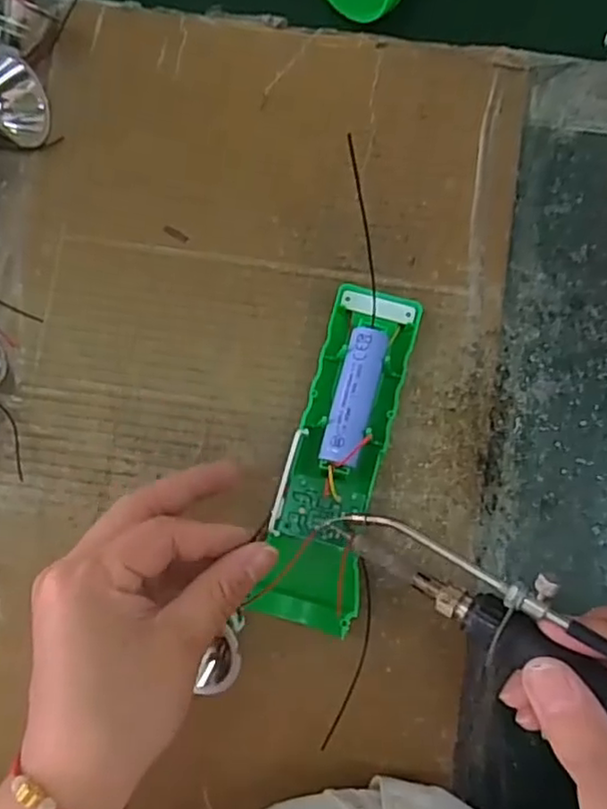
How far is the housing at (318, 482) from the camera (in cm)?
30.0
